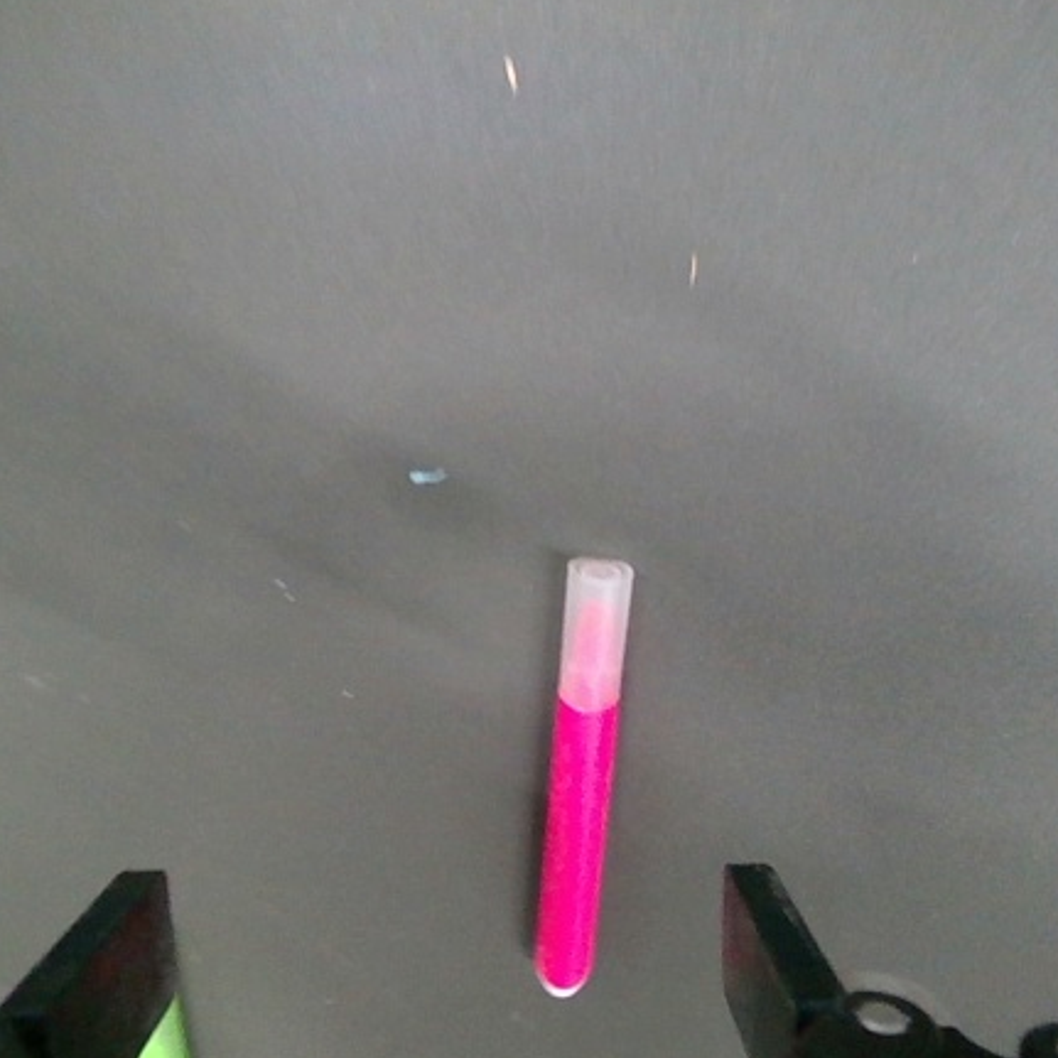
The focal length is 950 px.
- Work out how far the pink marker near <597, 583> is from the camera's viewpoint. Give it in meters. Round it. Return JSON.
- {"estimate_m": 0.23}
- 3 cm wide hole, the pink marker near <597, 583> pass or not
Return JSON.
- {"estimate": true}
